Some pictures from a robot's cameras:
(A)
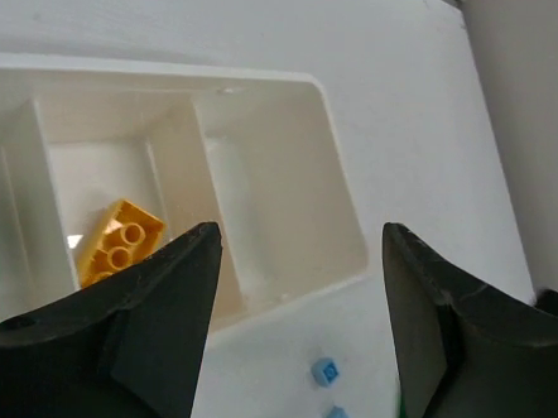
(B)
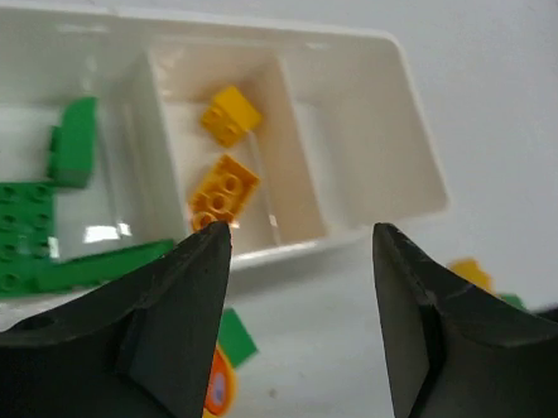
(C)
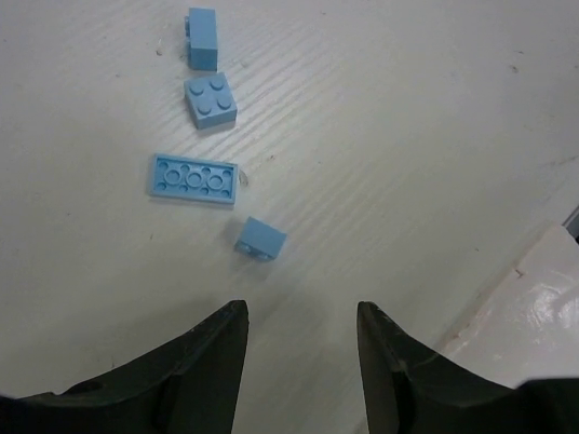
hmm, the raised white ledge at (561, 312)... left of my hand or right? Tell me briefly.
Right, judging by the image.

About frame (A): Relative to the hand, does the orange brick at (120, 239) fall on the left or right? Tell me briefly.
Left for the orange brick at (120, 239).

